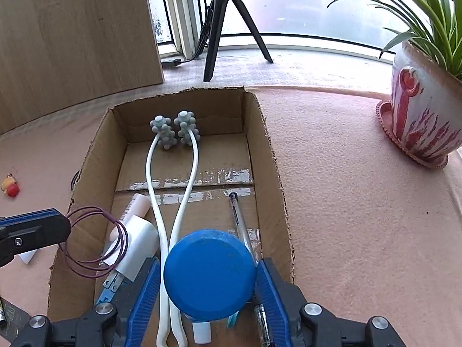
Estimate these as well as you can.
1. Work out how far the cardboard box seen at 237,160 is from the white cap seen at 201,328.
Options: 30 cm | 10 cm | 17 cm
17 cm
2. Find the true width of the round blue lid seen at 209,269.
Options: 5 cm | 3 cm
5 cm
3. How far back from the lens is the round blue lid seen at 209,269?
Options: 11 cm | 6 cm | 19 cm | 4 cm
11 cm
